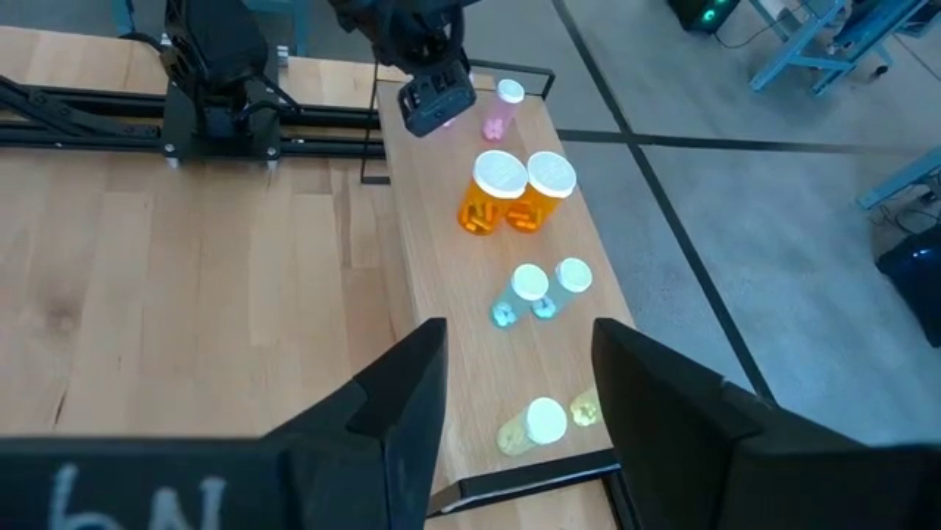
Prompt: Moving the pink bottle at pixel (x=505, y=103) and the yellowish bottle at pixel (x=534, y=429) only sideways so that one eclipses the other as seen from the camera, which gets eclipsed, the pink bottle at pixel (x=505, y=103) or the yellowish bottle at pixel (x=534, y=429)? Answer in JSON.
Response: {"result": "the pink bottle"}

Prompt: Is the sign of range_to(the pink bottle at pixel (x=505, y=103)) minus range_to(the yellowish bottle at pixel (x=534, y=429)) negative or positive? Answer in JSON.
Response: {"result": "positive"}

